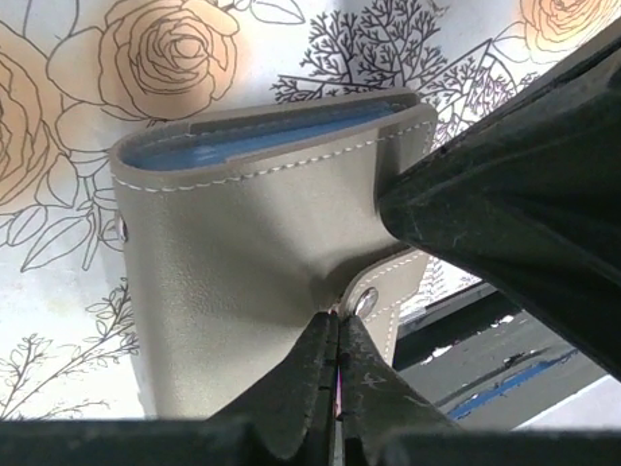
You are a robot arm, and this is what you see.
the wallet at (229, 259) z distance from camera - 0.125 meters
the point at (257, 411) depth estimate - 0.083 meters
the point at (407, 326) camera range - 0.217 meters
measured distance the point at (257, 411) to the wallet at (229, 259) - 0.047 meters
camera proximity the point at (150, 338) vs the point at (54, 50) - the point at (54, 50)
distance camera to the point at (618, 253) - 0.093 meters
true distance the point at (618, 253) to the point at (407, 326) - 0.129 meters
